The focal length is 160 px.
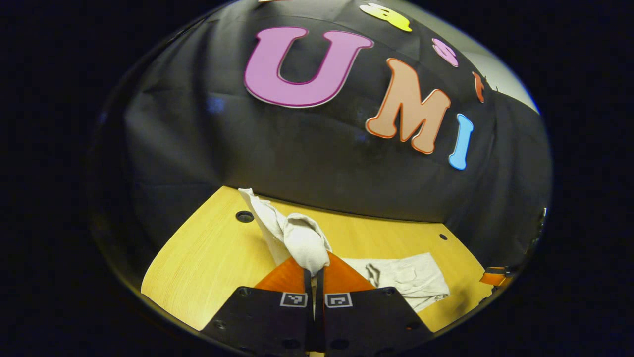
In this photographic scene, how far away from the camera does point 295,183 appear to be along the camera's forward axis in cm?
49.8

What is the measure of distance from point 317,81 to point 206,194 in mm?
552

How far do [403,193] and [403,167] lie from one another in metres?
0.12

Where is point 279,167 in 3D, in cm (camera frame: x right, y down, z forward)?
(-11.2, -4.8, 46.4)

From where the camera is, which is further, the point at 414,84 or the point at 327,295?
the point at 414,84

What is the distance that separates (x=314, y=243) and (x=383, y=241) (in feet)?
1.36

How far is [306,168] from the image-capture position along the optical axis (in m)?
0.47

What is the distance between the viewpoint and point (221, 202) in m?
0.43

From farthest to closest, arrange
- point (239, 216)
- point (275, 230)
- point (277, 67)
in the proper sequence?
point (239, 216), point (277, 67), point (275, 230)

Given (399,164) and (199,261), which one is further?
(399,164)

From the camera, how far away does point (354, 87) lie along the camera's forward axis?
0.34 meters

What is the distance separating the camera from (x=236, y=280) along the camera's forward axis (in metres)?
0.21

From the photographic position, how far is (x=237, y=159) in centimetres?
43.9

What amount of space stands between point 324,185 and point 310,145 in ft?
0.51

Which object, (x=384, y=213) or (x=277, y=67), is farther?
(x=384, y=213)

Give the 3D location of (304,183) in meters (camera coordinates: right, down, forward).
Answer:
(-0.037, 0.006, 0.500)

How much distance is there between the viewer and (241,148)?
1.374 feet

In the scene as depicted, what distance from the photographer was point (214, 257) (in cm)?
24.4

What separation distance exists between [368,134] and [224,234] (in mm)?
485

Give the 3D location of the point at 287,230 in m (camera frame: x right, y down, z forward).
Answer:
(-0.027, 0.051, 0.138)

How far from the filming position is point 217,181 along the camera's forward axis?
47.0 centimetres

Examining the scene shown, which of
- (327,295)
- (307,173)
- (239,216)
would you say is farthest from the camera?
(307,173)

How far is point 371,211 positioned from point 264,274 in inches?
18.17
